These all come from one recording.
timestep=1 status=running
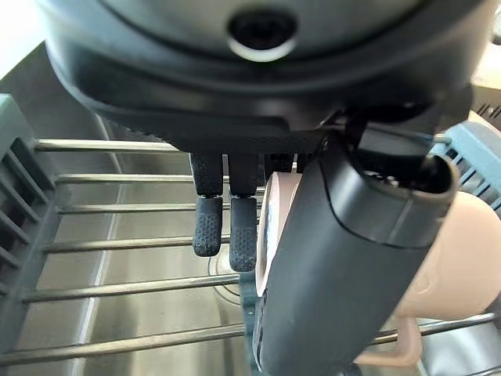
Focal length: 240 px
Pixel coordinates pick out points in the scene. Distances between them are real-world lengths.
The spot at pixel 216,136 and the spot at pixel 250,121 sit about 2.4 centimeters from each other.
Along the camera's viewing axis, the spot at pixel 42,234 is 16.7 centimeters out.
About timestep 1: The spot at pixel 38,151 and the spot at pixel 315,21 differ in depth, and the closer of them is the spot at pixel 315,21.
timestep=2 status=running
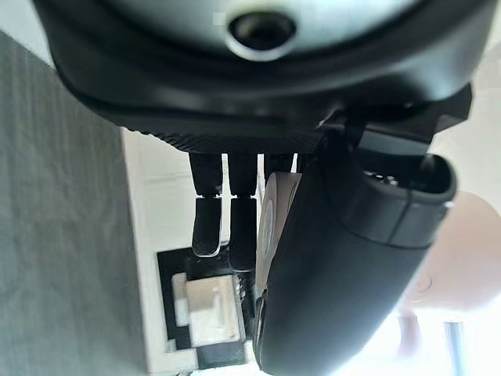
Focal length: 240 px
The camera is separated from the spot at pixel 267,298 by 8.8 centimeters.
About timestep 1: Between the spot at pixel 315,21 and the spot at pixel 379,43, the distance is 1.3 centimeters.
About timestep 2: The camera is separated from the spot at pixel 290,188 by 10.7 centimeters.
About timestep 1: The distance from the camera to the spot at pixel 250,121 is 5.9 centimeters.
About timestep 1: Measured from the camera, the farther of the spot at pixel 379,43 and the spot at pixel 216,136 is the spot at pixel 216,136.
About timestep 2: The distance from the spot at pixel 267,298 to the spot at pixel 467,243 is 9.5 centimeters.
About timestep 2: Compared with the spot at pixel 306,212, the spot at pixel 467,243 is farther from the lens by 3.9 centimeters.
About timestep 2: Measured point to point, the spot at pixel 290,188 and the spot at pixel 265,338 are 6.1 centimeters apart.
